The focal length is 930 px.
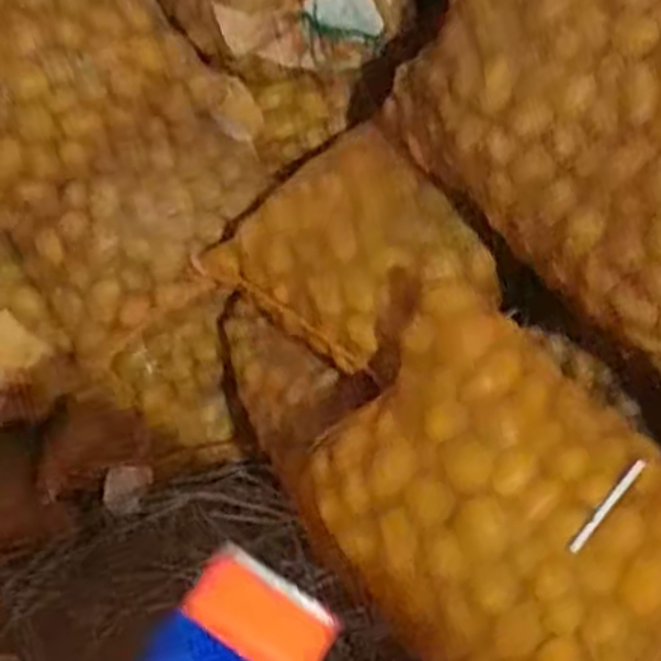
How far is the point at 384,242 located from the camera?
4.270 feet

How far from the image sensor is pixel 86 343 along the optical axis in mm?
1479

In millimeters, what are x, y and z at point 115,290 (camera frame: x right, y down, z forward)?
(-312, -54, 1413)

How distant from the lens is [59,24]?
132.9cm

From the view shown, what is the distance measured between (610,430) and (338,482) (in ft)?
1.11

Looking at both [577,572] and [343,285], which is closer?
[577,572]

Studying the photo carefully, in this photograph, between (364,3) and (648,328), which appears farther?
(364,3)

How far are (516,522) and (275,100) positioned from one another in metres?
0.78

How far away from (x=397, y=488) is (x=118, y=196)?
66.3 centimetres

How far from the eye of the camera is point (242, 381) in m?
1.40

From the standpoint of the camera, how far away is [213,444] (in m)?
1.65

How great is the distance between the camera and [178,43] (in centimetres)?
136.1

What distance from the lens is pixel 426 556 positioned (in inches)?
39.61

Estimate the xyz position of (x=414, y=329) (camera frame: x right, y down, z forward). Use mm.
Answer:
(95, 0, 1049)

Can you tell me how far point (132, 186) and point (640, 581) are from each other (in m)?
0.95

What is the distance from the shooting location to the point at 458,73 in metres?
1.16

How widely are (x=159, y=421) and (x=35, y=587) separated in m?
0.37

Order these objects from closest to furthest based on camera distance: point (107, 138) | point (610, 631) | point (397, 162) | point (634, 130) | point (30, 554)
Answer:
1. point (610, 631)
2. point (634, 130)
3. point (397, 162)
4. point (107, 138)
5. point (30, 554)

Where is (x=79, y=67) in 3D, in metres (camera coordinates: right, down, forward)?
(-0.340, -0.355, 1.364)

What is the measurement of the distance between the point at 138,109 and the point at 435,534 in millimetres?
777

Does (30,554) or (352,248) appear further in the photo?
(30,554)

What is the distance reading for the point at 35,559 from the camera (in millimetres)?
1638

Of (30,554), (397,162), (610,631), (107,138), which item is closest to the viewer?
(610,631)
